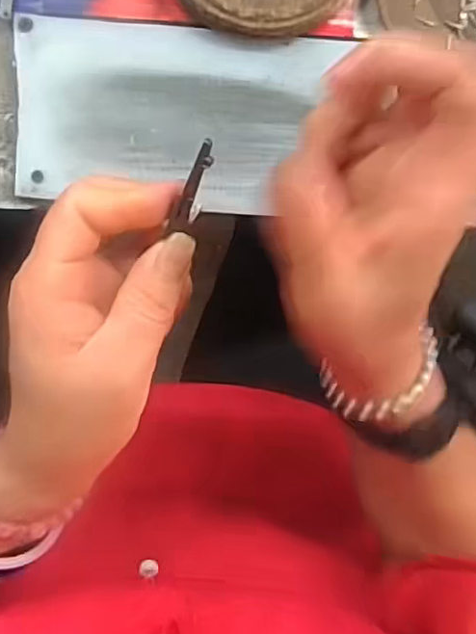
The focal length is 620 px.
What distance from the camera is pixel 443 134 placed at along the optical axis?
202 mm

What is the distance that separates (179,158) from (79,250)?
0.116 meters

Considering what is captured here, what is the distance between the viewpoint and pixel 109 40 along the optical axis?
0.301m

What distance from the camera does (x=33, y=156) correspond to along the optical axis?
0.296 m

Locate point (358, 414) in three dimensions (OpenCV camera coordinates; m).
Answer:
(0.051, 0.042, 0.282)

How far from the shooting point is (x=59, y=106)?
0.297m

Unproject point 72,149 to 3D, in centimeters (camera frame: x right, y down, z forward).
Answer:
(-8.4, -8.6, 30.0)

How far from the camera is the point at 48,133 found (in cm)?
29.7

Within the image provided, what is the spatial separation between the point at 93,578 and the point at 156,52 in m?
0.275

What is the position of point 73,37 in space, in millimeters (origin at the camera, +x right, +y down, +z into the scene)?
(-84, -143, 297)

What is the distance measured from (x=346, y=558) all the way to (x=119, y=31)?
1.095ft

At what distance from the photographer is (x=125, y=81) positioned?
30.5cm

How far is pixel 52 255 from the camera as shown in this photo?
21.4cm

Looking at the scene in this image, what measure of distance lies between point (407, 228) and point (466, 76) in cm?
5.0

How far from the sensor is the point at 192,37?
0.310 m

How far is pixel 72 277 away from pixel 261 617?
187mm

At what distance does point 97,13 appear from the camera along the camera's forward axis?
0.300 m

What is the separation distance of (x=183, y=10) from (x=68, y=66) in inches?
2.58
